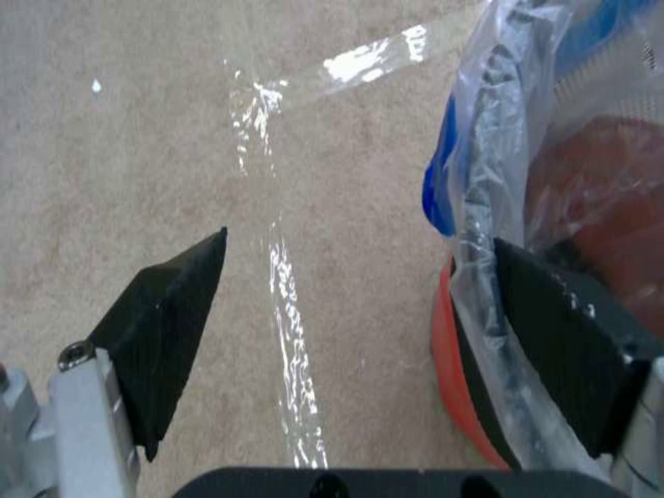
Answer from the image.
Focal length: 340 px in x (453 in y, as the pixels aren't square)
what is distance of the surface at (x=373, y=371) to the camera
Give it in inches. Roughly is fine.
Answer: ~14 in.
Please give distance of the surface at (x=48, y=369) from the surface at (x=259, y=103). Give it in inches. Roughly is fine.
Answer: ~14 in.
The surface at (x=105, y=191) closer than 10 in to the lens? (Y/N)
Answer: N.
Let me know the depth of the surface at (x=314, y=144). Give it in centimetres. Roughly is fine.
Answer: ~42 cm.
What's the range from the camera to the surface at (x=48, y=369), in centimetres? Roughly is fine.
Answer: ~38 cm.
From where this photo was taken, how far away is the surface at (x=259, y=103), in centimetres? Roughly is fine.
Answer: ~44 cm.
